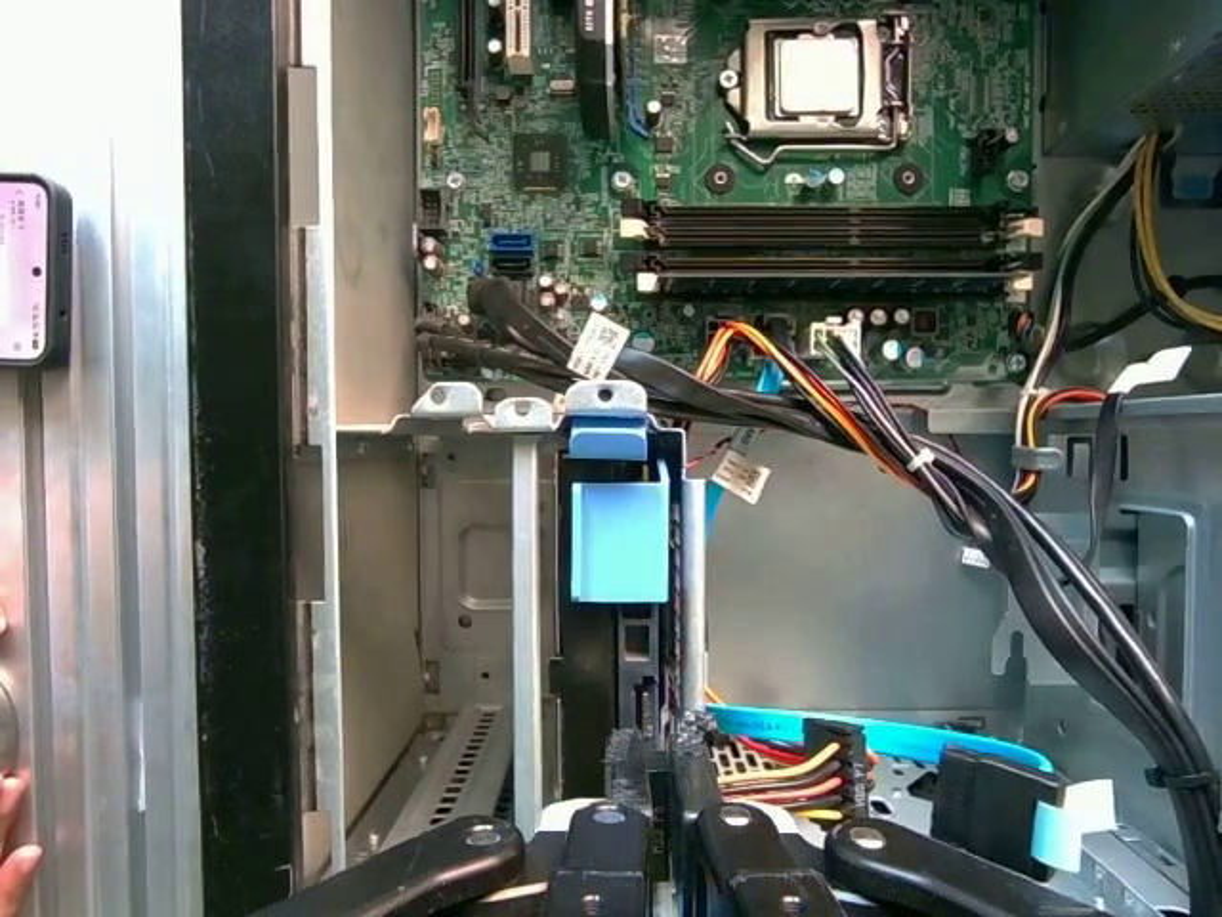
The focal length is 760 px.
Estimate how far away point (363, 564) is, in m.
0.245
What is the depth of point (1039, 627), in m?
0.208
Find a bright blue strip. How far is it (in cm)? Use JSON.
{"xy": [902, 740], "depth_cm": 18.6}
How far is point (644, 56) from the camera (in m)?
0.299
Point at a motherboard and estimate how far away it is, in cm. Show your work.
Pixel: (808, 170)
Edge pixels: (421, 192), (1032, 192)
Apparent size = 1032 − 421 = 611 px
Actual size ≈ 24.2 cm
Distance = focal length × actual size ÷ apparent size = 760 × 24.2 ÷ 611 = 30.1 cm
